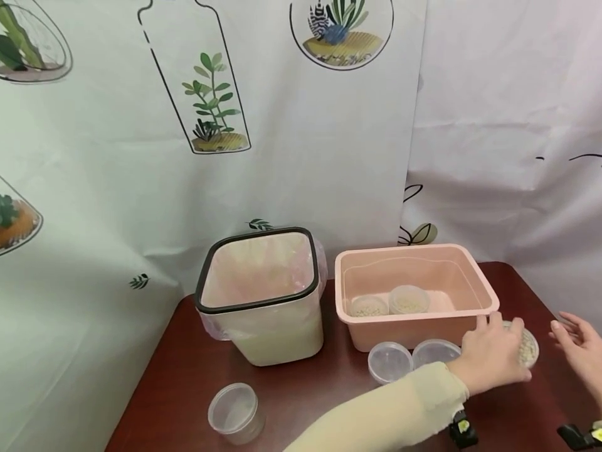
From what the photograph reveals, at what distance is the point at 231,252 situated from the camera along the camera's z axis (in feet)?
2.251

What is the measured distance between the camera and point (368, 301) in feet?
2.241

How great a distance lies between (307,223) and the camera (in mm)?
729

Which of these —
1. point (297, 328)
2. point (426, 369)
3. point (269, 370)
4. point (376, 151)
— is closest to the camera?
point (426, 369)

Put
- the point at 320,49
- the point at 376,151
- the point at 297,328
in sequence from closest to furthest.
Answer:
the point at 320,49, the point at 297,328, the point at 376,151

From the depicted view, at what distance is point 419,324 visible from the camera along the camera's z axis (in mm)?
557

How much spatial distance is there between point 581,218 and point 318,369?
26.39 inches

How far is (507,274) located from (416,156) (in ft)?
1.633

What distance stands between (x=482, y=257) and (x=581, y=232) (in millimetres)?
284

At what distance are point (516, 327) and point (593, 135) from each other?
399 millimetres

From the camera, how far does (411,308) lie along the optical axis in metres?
0.617

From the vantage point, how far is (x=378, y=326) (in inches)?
23.03

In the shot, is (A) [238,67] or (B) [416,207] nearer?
(A) [238,67]

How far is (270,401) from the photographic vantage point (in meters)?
0.634

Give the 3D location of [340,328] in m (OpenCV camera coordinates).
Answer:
(0.100, 0.285, 0.717)

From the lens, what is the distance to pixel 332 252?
79.4cm

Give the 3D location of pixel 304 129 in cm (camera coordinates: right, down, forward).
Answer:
(0.8, -21.3, 58.0)

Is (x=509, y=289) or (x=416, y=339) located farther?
(x=509, y=289)

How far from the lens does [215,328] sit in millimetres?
532

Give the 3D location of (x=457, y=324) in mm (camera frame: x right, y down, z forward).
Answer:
(313, 220, 539)

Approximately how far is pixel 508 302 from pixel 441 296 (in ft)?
0.610

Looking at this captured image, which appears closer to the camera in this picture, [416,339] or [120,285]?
[416,339]

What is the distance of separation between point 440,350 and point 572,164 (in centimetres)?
46.8
